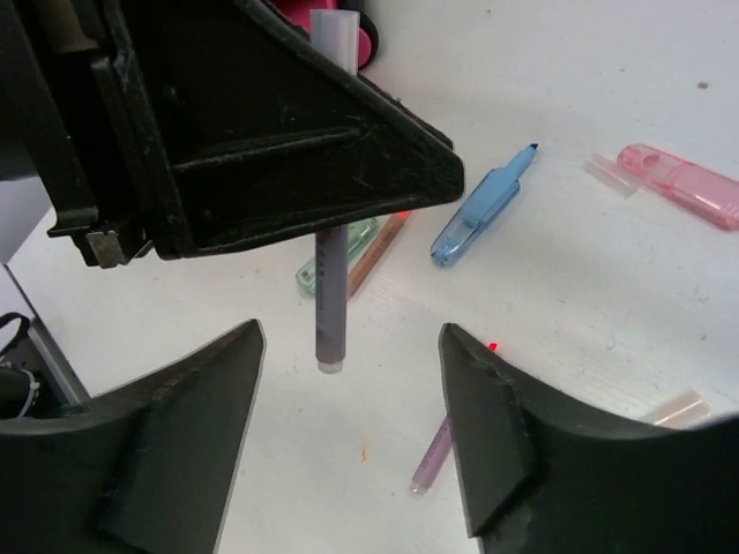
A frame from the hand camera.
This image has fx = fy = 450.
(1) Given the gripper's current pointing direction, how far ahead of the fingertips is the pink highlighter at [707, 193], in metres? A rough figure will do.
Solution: 0.13 metres
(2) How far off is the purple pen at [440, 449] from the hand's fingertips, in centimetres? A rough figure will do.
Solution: 17 centimetres
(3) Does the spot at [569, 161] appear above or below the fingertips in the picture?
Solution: above
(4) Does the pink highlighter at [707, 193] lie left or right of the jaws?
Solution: right
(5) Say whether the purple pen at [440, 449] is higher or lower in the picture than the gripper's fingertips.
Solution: lower
